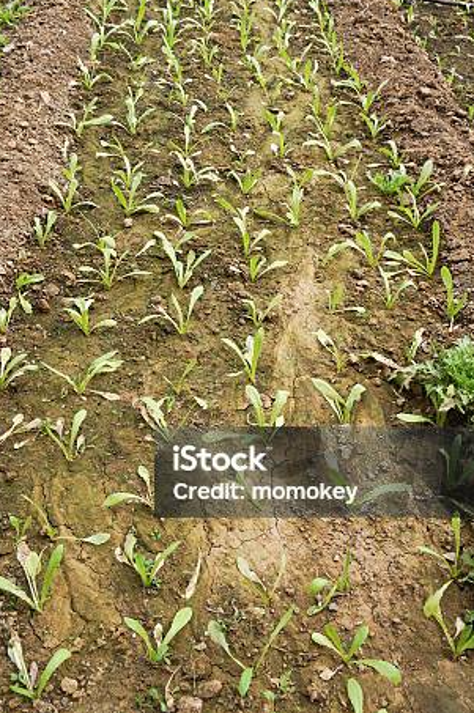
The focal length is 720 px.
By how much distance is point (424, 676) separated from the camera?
2.65 m

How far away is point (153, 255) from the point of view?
4.30 meters

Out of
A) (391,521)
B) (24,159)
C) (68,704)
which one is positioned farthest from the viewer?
(24,159)

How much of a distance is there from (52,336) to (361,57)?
3.99 metres

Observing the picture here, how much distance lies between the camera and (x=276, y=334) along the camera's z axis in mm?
3858

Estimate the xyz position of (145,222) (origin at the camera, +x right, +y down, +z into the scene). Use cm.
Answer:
(-58, -85, 451)

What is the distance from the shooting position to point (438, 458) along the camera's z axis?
3309mm

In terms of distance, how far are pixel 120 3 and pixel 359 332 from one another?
4.67 m

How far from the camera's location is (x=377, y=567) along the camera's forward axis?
2960 millimetres

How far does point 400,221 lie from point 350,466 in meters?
2.00

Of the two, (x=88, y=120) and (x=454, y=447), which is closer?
(x=454, y=447)

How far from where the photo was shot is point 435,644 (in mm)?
2734

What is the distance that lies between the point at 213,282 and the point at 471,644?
230 cm

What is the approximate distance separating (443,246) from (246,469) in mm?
2066

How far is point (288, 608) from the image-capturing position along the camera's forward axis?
9.25ft

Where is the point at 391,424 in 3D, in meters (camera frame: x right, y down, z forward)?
(0.73, 0.32, 3.47)

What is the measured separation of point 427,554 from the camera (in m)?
3.00

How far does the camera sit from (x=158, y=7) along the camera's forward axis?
674cm

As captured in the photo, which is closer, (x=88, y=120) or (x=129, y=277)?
(x=129, y=277)

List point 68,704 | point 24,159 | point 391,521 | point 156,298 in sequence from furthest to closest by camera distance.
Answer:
point 24,159 > point 156,298 > point 391,521 > point 68,704

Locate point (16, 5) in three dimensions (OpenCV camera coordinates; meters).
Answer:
(-2.07, -3.29, 6.55)

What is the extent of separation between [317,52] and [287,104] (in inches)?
42.6

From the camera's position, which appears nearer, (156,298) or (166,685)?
(166,685)
